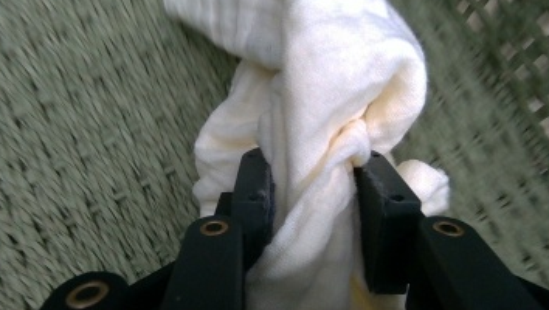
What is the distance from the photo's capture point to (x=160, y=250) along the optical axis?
13.2cm

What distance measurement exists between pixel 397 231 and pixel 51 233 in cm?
12.7

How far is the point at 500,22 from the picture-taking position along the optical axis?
0.123 m

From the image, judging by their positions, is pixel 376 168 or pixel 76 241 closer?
pixel 376 168

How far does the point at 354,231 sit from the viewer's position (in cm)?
9.0

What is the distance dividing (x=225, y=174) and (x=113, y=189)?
5.1 centimetres

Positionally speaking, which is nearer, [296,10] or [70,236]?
[296,10]

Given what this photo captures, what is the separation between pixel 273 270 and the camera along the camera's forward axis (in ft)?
0.267

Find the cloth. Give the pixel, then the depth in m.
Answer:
(324,67), 0.088 m

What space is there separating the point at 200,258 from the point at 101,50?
11.5cm

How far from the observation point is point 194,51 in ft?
0.462

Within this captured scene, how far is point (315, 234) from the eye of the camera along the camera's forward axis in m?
0.083

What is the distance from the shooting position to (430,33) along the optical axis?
0.142m

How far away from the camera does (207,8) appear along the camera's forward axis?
0.114 metres

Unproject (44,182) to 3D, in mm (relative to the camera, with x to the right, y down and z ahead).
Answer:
(-90, 11, 133)

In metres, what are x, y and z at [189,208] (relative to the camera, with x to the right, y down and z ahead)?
(-0.033, 0.021, 0.134)

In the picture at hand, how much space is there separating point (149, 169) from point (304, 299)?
0.271ft
